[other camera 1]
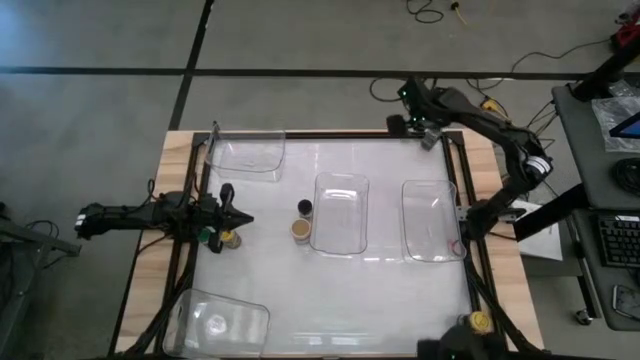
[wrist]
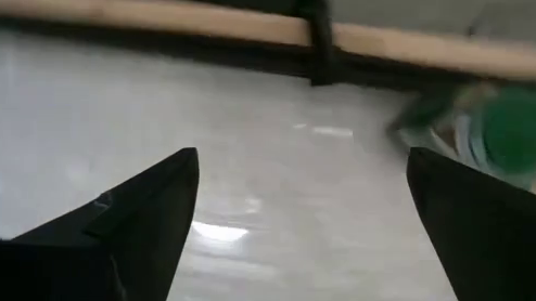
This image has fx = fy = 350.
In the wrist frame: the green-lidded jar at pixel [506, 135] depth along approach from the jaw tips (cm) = 4.9
